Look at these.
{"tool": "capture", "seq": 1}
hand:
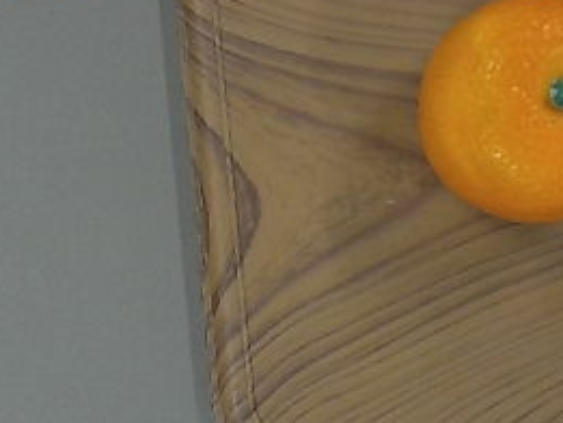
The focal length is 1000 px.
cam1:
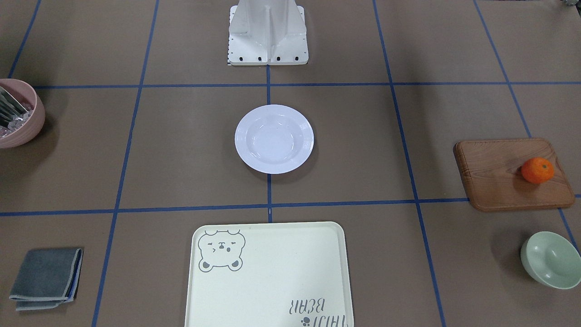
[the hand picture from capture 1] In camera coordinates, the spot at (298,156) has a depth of 35.2 centimeters.
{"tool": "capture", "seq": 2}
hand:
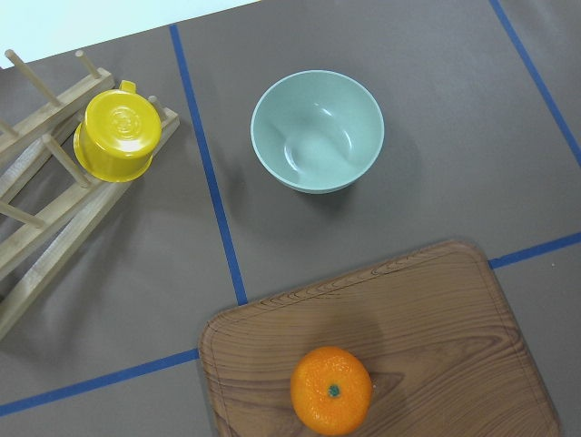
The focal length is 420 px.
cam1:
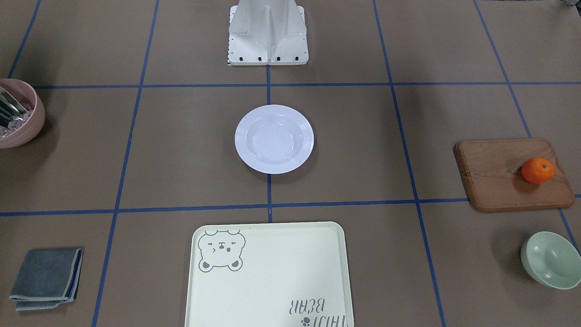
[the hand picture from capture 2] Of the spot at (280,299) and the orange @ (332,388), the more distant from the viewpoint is the spot at (280,299).
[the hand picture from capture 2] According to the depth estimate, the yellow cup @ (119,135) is 38.2 centimeters from the camera.
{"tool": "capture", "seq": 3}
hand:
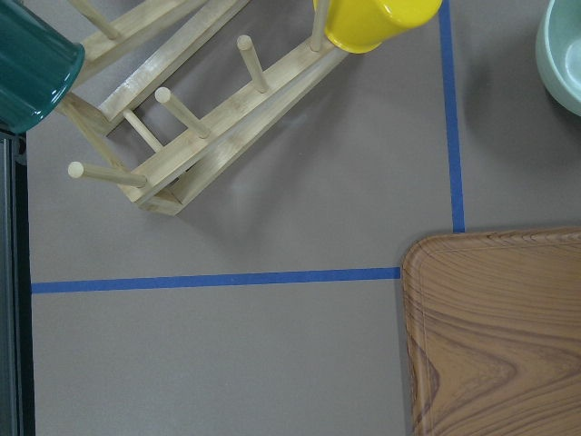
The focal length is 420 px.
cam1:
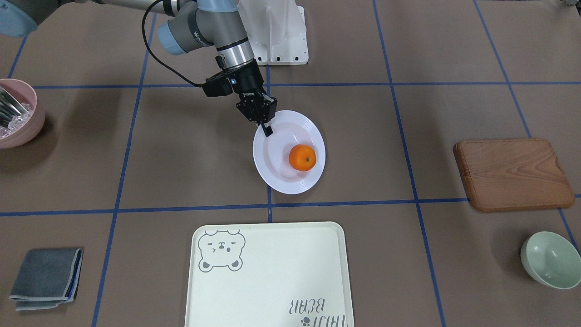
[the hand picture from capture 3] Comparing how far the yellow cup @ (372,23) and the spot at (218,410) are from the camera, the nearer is the yellow cup @ (372,23).
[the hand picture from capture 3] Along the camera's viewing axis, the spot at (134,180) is 28.1 centimeters out.
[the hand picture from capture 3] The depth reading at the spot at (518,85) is 37.6 centimeters.
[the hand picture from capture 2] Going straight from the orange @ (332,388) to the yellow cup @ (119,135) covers 28.9 centimeters.
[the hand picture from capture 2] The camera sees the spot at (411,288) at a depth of 43.0 centimeters.
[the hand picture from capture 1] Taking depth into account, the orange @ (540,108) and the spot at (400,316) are 9.2 centimeters apart.
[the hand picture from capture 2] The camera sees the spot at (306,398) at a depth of 35.6 centimeters.
